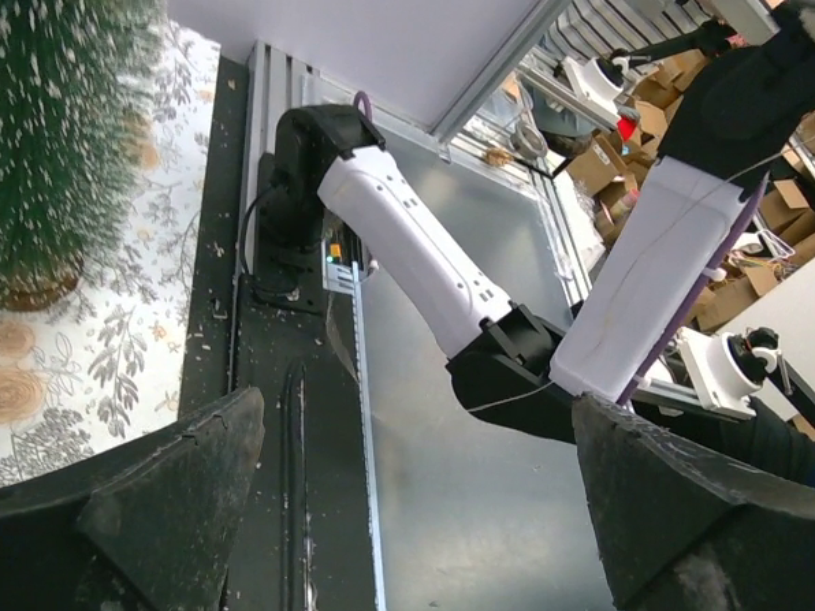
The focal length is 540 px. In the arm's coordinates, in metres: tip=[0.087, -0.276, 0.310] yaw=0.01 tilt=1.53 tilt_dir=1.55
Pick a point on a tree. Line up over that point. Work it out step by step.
Tree: pixel (67, 64)
Going straight down, the gripper lands at: (165, 590)
Error right in the picture ≈ -0.126 m
Error up in the picture ≈ 0.113 m
Picture right, in the arm's axes = (cos(yaw), sin(yaw)) = (cos(0.01), sin(0.01)) = (1.000, 0.010)
Picture up, in the arm's axes = (-sin(yaw), cos(yaw)) = (-0.010, 1.000)
Move = error right × picture right + error up × picture up = -0.126 × (1.000, 0.010) + 0.113 × (-0.010, 1.000) = (-0.127, 0.112) m
Goal = tip + move = (0.087, -0.276) + (-0.127, 0.112) = (-0.040, -0.164) m
Distance to move = √((-0.127)² + 0.112²) = 0.169 m
Already lined up (within 0.02 m)? 0.169 ≥ 0.02, so no
